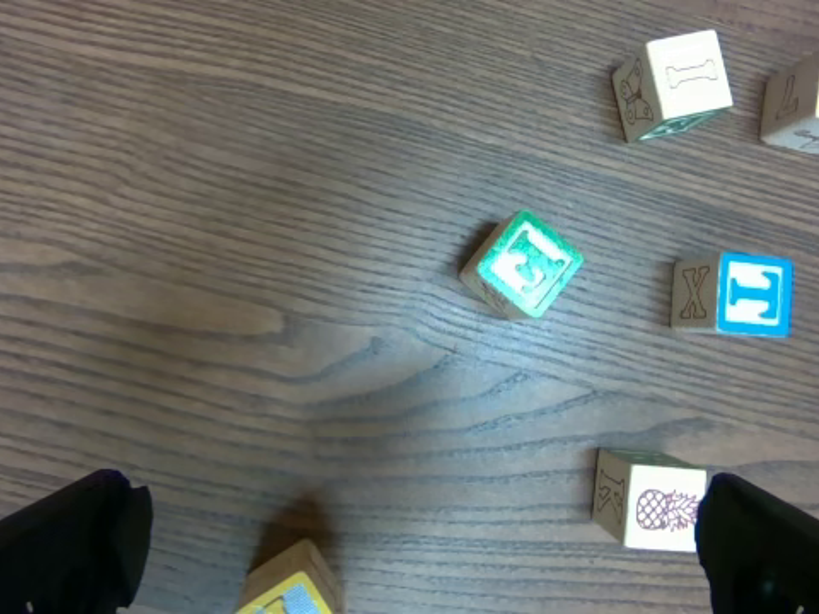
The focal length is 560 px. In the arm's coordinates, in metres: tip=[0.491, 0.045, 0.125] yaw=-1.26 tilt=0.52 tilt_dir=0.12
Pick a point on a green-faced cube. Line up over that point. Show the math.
Green-faced cube: at (522, 266)
Going straight down, the gripper lands at: (366, 410)
Gap right in the image ≈ 0.054 m
Gap up in the image ≈ 0.055 m
Image right, in the arm's axes = (cos(yaw), sin(yaw)) = (cos(-1.26), sin(-1.26)) = (0.306, -0.952)
Image up, in the arm's axes = (-sin(yaw), cos(yaw)) = (0.952, 0.306)
Move = gap right × image right + gap up × image up = 0.054 × (0.306, -0.952) + 0.055 × (0.952, 0.306) = (0.069, -0.035) m
Goal = tip + move = (0.491, 0.045) + (0.069, -0.035) = (0.560, 0.010) m
Length of the move = √(0.069² + (-0.035)²) = 0.077 m
Lined up before the move (within 0.02 m)? 0.077 ≥ 0.02, so no
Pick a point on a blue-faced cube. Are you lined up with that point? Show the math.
Blue-faced cube: at (731, 287)
Going straight down, the gripper lands at: (366, 410)
Gap right in the image ≈ 0.135 m
Gap up in the image ≈ 0.049 m
Image right, in the arm's axes = (cos(yaw), sin(yaw)) = (cos(-1.26), sin(-1.26)) = (0.306, -0.952)
Image up, in the arm's axes = (-sin(yaw), cos(yaw)) = (0.952, 0.306)
Move = gap right × image right + gap up × image up = 0.135 × (0.306, -0.952) + 0.049 × (0.952, 0.306) = (0.088, -0.114) m
Goal = tip + move = (0.491, 0.045) + (0.088, -0.114) = (0.579, -0.069) m
Length of the move = √(0.088² + (-0.114)²) = 0.144 m
Lined up (within 0.02 m)? 0.144 ≥ 0.02, so no
